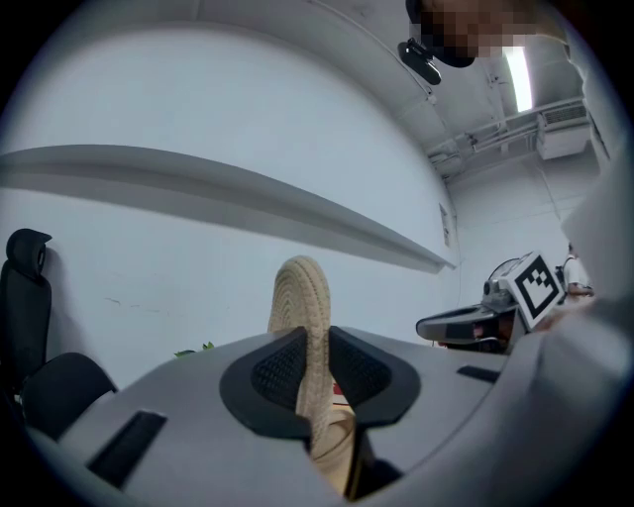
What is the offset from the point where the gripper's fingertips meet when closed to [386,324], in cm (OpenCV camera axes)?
(51.0, 47.5, 88.6)

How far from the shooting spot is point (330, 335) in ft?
0.331

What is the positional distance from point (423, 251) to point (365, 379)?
1.526 meters

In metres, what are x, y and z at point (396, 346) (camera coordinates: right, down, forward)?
(0.045, 0.053, 0.072)

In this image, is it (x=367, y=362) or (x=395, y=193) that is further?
(x=395, y=193)

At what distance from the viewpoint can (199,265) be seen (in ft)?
1.545

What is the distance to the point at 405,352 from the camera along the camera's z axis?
0.210 ft

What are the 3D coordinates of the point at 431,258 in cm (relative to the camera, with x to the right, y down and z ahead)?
(133.2, 6.3, 150.1)

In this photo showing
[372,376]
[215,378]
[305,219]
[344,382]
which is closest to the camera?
[215,378]

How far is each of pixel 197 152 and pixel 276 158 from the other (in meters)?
0.277

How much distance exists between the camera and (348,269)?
842 mm

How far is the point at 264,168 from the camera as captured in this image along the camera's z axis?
0.467 m

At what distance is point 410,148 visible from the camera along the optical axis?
4.703 ft

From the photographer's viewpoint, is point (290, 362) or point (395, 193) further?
point (395, 193)

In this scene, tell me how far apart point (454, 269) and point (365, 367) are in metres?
3.055

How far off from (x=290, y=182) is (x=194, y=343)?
707 millimetres

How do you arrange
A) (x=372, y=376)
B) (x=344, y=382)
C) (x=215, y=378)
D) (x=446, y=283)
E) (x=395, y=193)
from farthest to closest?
1. (x=446, y=283)
2. (x=395, y=193)
3. (x=344, y=382)
4. (x=372, y=376)
5. (x=215, y=378)

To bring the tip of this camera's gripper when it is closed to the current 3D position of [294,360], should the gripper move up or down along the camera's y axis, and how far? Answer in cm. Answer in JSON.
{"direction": "down", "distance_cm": 2.4}

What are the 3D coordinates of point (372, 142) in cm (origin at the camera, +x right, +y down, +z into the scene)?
(41.2, -82.6, 91.9)

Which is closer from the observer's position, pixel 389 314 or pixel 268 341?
pixel 268 341

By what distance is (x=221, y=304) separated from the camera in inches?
19.52

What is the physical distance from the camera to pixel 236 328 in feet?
1.676

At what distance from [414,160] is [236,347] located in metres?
2.109

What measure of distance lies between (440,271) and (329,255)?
6.617 ft

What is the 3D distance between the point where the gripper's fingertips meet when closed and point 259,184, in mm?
569

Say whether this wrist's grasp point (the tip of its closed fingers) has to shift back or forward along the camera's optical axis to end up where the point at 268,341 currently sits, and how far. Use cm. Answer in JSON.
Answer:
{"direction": "back", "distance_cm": 2.2}

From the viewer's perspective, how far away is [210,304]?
475 millimetres
